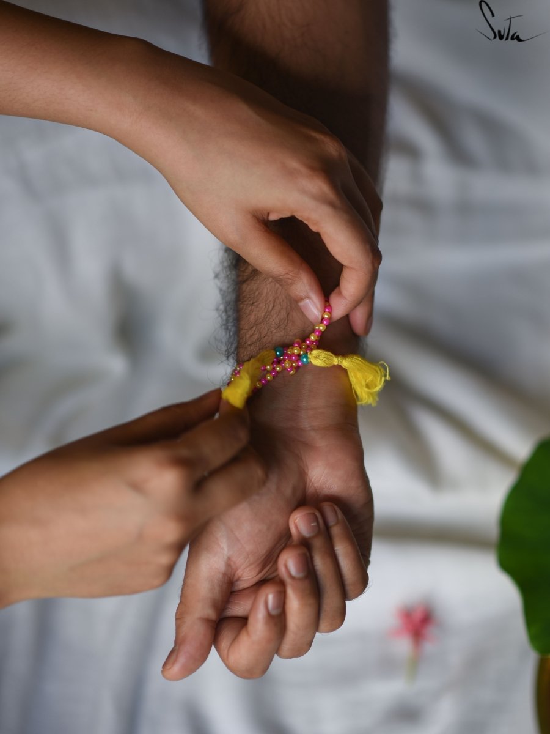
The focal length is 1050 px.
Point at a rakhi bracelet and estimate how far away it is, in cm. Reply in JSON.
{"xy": [301, 359], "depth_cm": 54.7}
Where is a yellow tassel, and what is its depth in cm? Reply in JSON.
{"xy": [356, 374], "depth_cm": 54.7}
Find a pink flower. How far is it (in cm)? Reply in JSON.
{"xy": [414, 632], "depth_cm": 58.7}
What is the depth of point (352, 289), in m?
0.51
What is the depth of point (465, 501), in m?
0.63
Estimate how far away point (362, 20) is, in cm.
61.1
